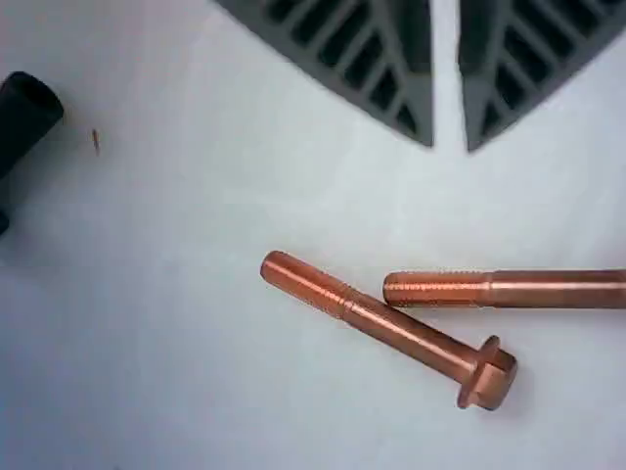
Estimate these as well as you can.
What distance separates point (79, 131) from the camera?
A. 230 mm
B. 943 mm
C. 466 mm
A
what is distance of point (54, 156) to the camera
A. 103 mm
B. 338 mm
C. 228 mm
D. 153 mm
C
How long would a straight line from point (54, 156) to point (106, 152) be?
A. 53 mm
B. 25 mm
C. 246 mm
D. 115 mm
B
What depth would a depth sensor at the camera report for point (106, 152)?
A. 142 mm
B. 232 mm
B
